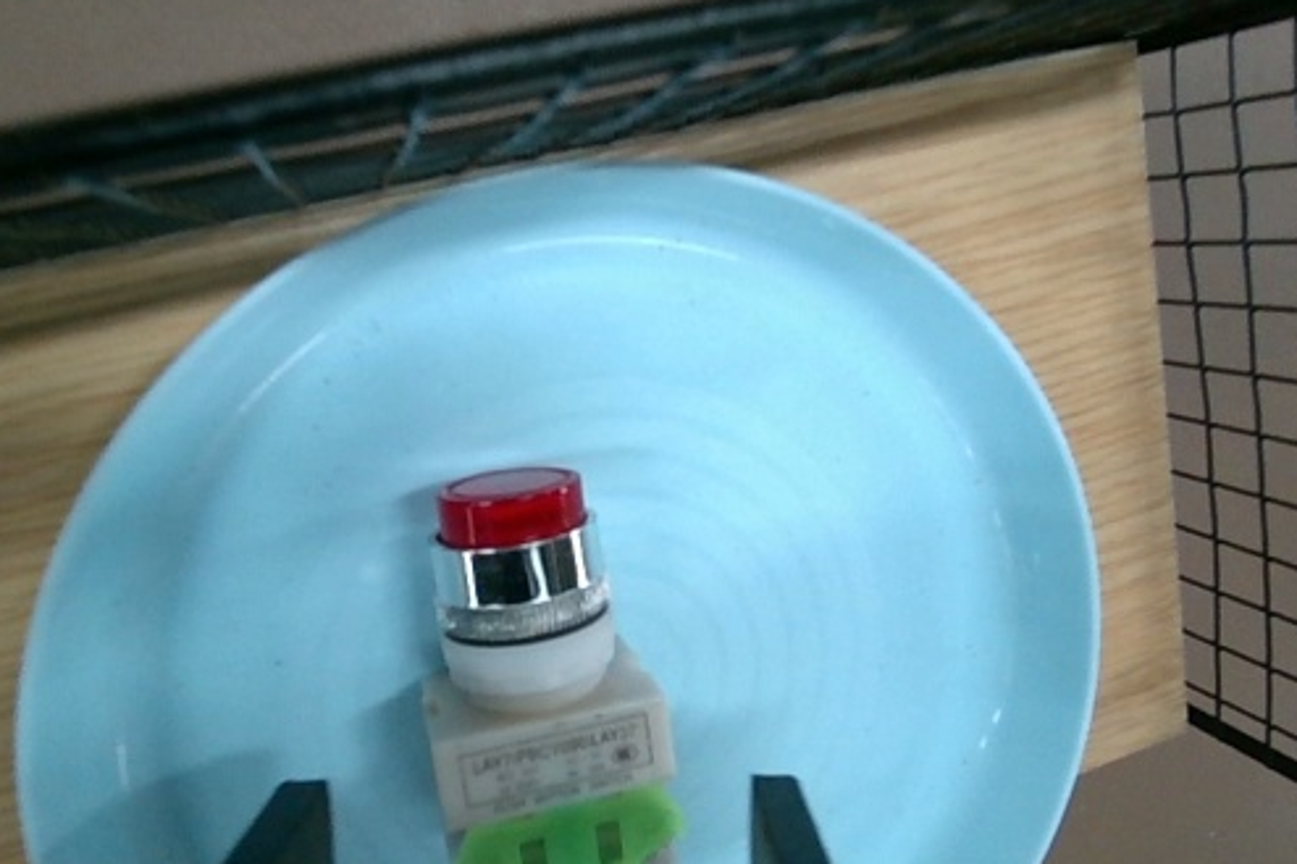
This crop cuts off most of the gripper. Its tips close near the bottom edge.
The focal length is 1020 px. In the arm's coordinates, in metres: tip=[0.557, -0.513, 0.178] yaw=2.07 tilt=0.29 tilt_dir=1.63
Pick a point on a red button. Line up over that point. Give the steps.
Red button: pixel (536, 705)
Spot straight below the gripper: (532, 796)
Gap right in the picture ≈ 0.002 m
Gap up in the picture ≈ 0.014 m
Picture right, in the arm's axes = (cos(yaw), sin(yaw)) = (cos(2.07), sin(2.07)) = (-0.479, 0.878)
Picture up, in the arm's axes = (-sin(yaw), cos(yaw)) = (-0.878, -0.479)
Move = gap right × picture right + gap up × picture up = 0.002 × (-0.479, 0.878) + 0.014 × (-0.878, -0.479) = (-0.013, -0.005) m
New position = tip + move = (0.557, -0.513) + (-0.013, -0.005) = (0.544, -0.518) m
Distance to move = √((-0.013)² + (-0.005)²) = 0.014 m
Lined up already (within 0.02 m)? 0.014 < 0.02, so yes
